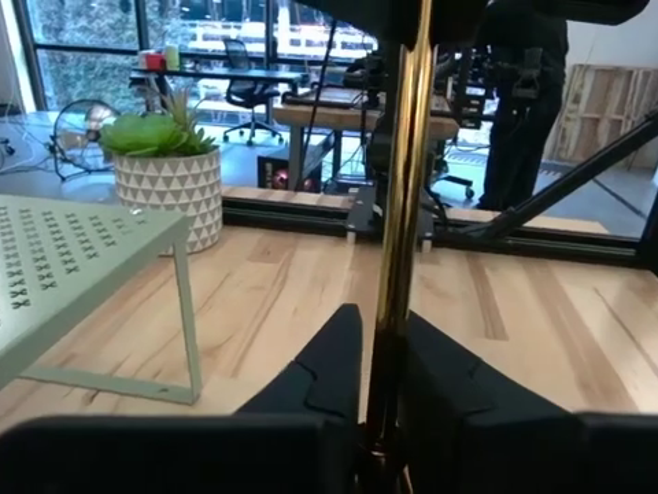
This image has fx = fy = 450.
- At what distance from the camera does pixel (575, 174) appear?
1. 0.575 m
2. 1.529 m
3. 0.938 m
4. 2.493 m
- 1
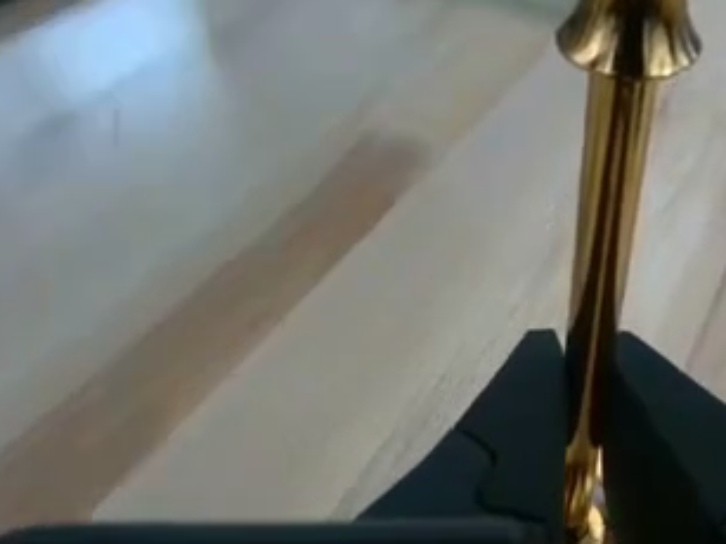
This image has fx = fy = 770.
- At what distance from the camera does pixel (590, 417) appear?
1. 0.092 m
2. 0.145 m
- 1
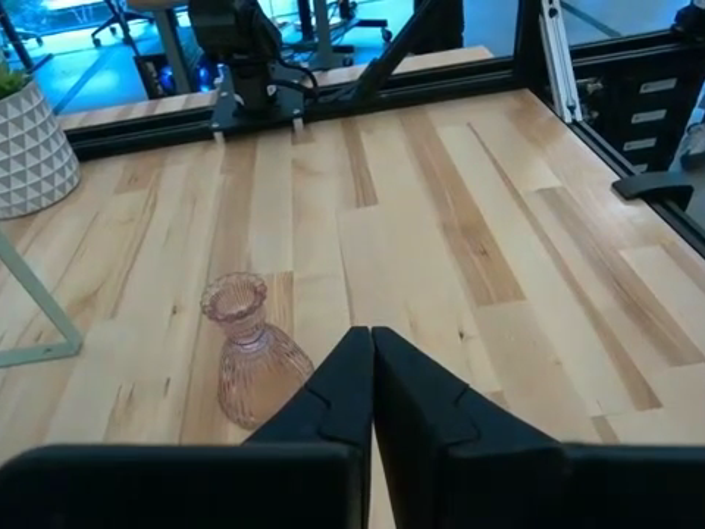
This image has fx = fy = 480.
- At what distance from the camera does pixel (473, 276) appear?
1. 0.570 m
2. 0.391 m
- 2
